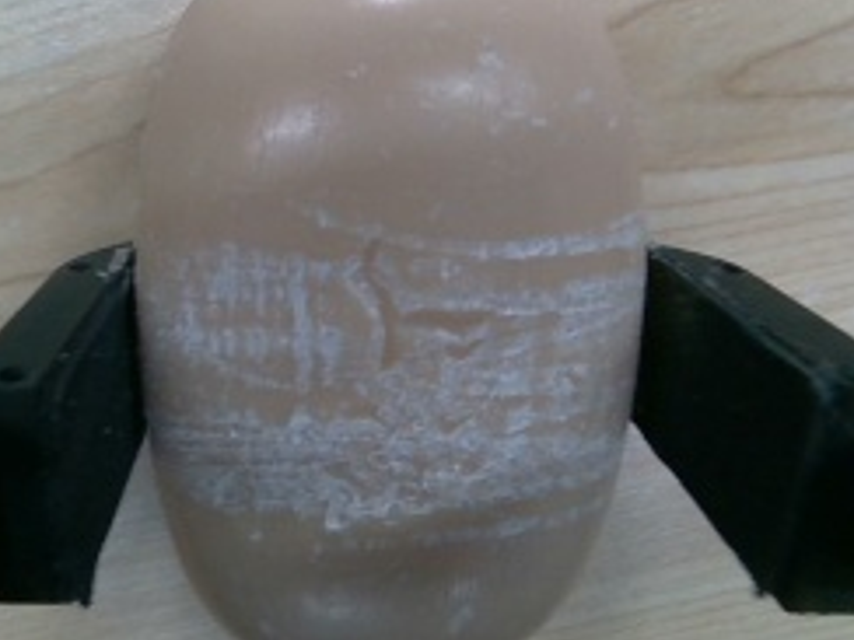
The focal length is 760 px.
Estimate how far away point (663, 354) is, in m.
0.087
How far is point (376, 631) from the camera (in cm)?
8.3
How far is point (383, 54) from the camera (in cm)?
7.2
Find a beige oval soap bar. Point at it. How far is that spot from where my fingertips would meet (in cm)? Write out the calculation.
Where the fingertips would meet: at (383, 297), depth ≈ 11.2 cm
Beige oval soap bar: at (386, 299), depth ≈ 7.5 cm
Forward = object depth − fingertip depth = 7.5 − 11.2 = -3.7 cm
Right of the fingertips ≈ -0.3 cm
Down from the fingertips ≈ 0.0 cm
Distance = √(forward² + right² + down²) = √((-3.7)² + (-0.3)² + 0.0²) = 3.7 cm
